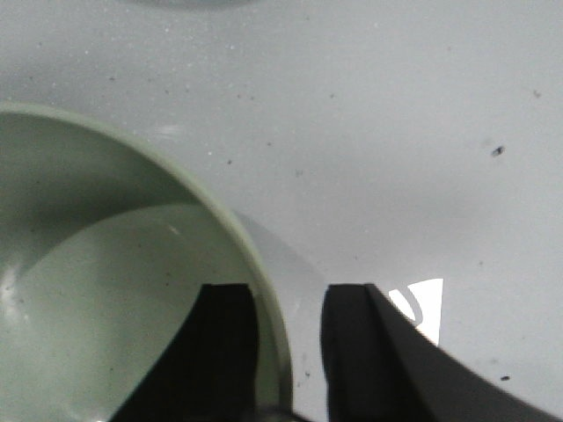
Find the distance between the point at [261, 144] and the point at [375, 120]. I need it in inches. 1.6 inches
Taking depth into account, what's the distance between the point at [156, 119] and the point at [135, 181] (inches)? 1.0 inches
4 inches — is the point at [296, 271] closer than that to the camera? Yes or no? No
